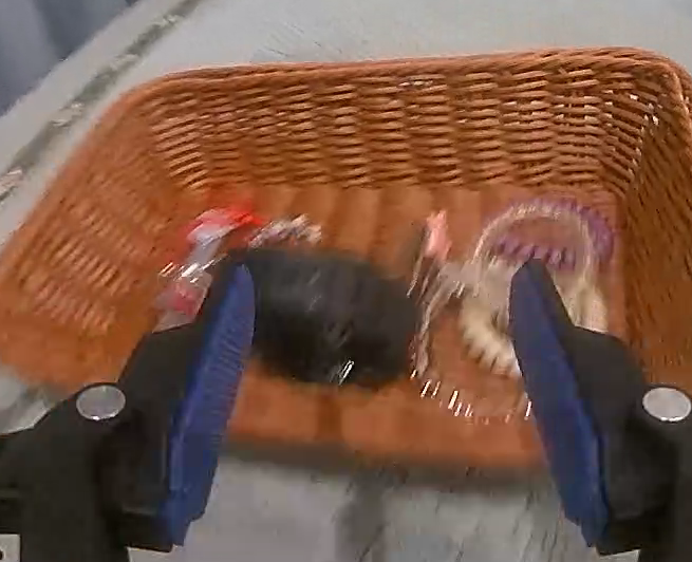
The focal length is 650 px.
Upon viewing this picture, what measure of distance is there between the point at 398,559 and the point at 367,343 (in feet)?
0.253

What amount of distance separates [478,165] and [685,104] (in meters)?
0.104

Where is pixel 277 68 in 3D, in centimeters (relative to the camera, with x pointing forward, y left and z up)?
(32.0, 3.6, 10.8)

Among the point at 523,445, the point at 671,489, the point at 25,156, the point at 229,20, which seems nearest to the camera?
the point at 671,489

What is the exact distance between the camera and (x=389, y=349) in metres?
0.214

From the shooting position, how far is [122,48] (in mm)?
565

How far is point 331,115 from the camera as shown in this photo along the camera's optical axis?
0.318 metres

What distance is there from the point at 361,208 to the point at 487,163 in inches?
2.54

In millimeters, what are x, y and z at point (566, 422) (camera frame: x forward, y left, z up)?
(86, -30, -21)

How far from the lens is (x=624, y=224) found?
27.1 cm

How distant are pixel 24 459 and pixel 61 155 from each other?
1.354 ft

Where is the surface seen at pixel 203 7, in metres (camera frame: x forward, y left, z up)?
(0.594, 0.146, 0.265)

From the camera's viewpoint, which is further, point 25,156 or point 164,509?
point 25,156

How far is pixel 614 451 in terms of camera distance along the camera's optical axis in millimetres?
76

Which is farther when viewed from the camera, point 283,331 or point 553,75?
point 553,75

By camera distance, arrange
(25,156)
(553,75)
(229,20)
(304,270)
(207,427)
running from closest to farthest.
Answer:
(207,427), (304,270), (553,75), (25,156), (229,20)

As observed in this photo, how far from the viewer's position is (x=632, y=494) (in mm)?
71

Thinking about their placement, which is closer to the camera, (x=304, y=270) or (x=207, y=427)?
(x=207, y=427)

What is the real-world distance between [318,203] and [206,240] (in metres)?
0.061

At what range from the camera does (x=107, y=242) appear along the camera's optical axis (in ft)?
1.000

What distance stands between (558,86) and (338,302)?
15.5 centimetres

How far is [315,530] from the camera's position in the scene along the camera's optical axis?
0.223 metres

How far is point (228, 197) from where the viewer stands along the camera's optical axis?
341 millimetres
